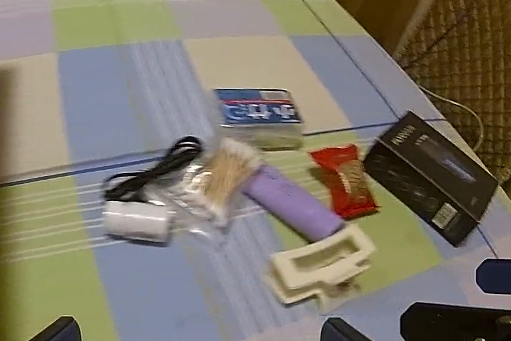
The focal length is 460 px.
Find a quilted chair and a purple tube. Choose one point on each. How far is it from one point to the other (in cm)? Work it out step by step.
Quilted chair: pixel (507, 51), depth ≈ 71.5 cm
Purple tube: pixel (290, 201), depth ≈ 35.4 cm
Offset in the image plane ≈ 62.1 cm
Depth offset = 71.5 - 35.4 = 36.1 cm
Total distance = √(offset in the image plane² + depth offset²) = √(62.1² + 36.1²) = 71.8 cm
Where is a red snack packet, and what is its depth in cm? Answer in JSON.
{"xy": [345, 183], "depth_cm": 37.0}
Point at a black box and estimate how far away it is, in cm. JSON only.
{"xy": [427, 176], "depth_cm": 37.0}
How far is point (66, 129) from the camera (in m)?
0.386
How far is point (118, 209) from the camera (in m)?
0.319
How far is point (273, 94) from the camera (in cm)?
41.5
